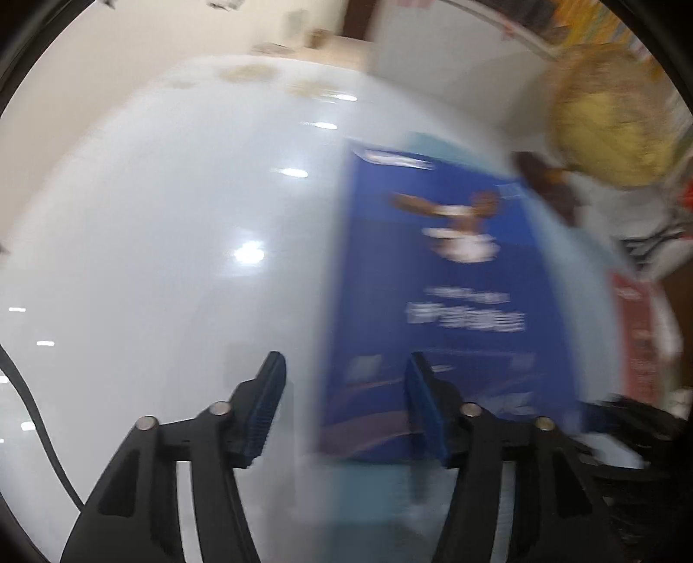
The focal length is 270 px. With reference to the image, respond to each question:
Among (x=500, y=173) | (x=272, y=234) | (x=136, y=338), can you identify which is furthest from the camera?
(x=500, y=173)

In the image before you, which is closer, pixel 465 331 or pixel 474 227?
pixel 465 331

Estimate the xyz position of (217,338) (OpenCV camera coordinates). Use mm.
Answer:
(-67, 26, 128)

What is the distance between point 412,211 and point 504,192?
0.360 ft

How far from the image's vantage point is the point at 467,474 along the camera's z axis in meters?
0.045

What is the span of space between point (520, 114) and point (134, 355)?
54.3 cm

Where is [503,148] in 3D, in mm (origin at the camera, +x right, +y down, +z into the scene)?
(233, -204, 297)

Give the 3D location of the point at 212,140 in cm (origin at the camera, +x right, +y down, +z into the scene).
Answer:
(-12.0, -13.5, 19.3)

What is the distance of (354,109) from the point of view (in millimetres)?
251

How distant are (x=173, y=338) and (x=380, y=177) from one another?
0.175 m

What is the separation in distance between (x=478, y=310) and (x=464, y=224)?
0.065 meters

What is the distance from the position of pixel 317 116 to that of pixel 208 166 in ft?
0.410

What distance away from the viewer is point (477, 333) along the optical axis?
0.452 ft

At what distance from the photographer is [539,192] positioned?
9.76 inches

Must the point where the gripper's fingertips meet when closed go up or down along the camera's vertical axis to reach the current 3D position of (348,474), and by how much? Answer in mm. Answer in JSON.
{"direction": "down", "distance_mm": 56}

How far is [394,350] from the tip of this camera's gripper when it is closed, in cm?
2.6

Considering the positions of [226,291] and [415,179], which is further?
[415,179]

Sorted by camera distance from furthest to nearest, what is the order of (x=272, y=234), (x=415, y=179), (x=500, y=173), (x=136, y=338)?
(x=500, y=173) > (x=415, y=179) > (x=272, y=234) > (x=136, y=338)

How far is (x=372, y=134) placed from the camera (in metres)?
0.232

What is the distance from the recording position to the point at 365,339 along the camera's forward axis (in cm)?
13.4

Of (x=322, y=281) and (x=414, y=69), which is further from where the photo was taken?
(x=414, y=69)

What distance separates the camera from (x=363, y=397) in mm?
121

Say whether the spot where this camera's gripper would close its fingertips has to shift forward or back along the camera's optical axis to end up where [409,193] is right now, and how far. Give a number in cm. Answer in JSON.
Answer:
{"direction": "forward", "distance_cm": 4.9}

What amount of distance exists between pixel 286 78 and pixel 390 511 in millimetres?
447

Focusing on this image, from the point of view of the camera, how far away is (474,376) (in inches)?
4.96

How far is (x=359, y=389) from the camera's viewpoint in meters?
0.122

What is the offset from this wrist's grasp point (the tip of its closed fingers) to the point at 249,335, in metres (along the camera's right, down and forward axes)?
(-0.049, -0.010, 0.001)
